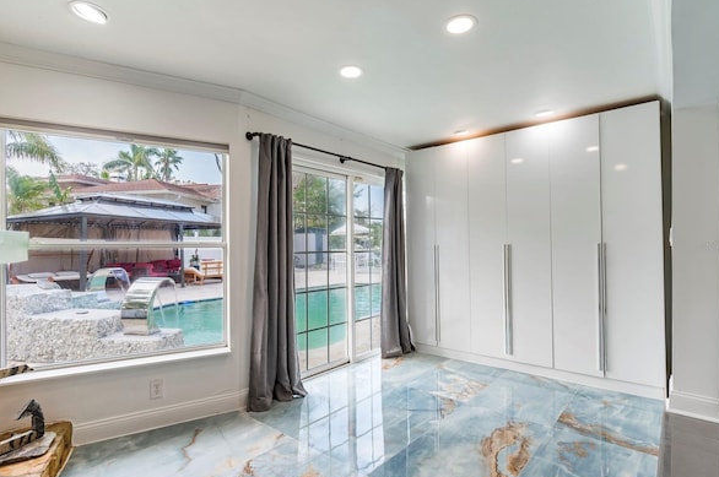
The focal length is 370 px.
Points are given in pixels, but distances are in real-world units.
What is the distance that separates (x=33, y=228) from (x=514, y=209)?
3.79 metres

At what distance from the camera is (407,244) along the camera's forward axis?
14.7ft

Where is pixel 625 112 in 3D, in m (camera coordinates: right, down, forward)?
(2.17, -1.03, 3.09)

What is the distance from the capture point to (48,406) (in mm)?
2186

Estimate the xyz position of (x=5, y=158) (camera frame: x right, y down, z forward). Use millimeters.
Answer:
(-2124, -477, 2192)

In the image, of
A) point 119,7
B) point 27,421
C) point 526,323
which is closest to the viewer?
point 119,7

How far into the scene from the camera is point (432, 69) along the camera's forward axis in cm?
247

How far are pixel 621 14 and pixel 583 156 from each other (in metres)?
1.57

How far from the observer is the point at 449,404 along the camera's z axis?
2.91 m

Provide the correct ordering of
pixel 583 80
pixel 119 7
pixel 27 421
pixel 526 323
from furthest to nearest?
1. pixel 526 323
2. pixel 583 80
3. pixel 27 421
4. pixel 119 7

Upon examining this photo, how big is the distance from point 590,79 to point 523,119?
2.69 ft

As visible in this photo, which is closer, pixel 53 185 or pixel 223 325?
pixel 53 185

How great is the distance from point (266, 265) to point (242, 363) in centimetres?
79

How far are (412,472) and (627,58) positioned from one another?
110 inches

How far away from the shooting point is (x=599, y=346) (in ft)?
10.5

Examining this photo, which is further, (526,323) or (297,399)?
(526,323)

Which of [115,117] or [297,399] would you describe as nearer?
[115,117]

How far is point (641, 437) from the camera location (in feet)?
7.81

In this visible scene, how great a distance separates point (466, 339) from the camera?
156 inches

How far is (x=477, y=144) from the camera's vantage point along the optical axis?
12.8 feet

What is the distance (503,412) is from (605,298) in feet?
4.38

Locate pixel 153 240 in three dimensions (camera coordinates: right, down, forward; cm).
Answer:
(-147, 2, 263)

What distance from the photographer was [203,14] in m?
1.87
